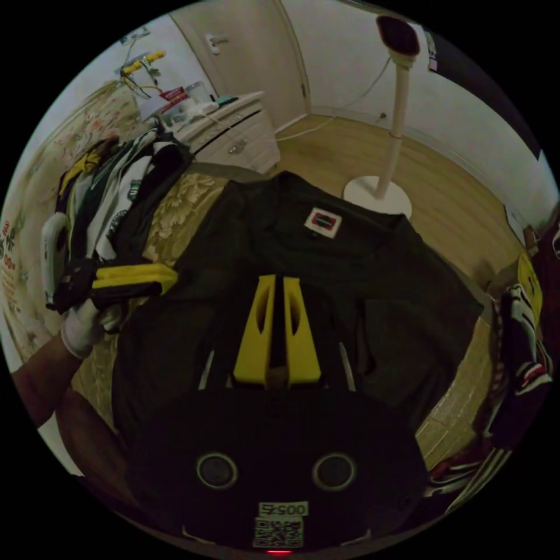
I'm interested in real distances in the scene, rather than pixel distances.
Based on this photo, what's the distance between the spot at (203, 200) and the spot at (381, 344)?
0.371 m

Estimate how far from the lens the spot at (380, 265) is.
0.166 m

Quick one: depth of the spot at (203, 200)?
0.279 m

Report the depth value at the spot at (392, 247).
0.162 m

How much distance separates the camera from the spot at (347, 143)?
0.887 m

